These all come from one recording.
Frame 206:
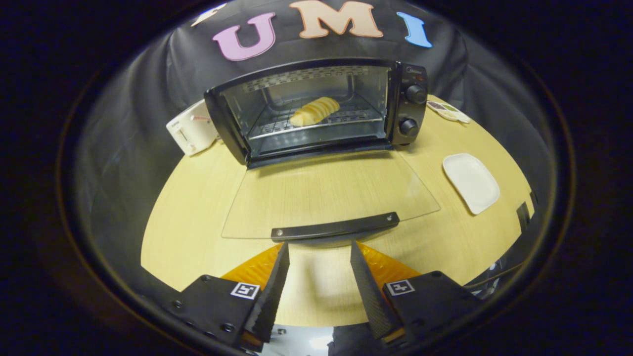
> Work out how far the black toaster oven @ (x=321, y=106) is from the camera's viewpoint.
Approx. 25.0 cm
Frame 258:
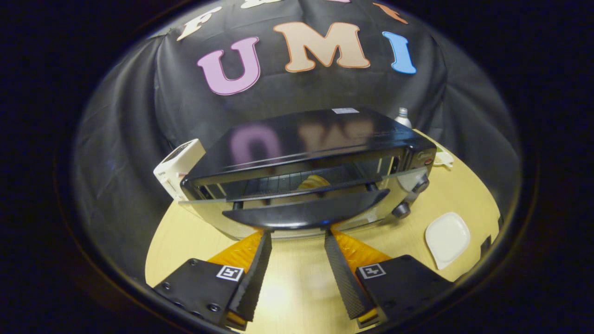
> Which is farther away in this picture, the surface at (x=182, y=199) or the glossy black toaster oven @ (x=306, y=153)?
The surface at (x=182, y=199)
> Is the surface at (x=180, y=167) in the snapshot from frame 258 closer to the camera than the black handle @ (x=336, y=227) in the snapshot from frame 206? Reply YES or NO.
NO
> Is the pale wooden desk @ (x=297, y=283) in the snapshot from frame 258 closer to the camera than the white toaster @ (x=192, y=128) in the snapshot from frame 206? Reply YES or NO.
YES
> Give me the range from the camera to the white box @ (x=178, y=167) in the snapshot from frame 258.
Approx. 30.3 cm
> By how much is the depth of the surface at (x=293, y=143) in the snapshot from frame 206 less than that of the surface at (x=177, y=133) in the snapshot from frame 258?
29.7 cm
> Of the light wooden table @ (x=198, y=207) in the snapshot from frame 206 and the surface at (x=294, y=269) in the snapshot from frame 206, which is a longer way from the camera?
The light wooden table @ (x=198, y=207) in the snapshot from frame 206
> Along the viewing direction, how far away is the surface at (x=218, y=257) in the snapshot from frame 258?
Approx. 7.9 cm
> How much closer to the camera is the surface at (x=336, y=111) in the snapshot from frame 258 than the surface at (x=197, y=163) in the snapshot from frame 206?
6.2 cm
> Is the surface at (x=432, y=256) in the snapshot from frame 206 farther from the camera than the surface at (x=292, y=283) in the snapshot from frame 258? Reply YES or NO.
NO
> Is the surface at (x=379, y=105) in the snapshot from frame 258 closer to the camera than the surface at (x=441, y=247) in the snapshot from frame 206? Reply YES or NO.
NO
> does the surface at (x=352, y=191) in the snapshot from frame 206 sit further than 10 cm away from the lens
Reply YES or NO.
YES
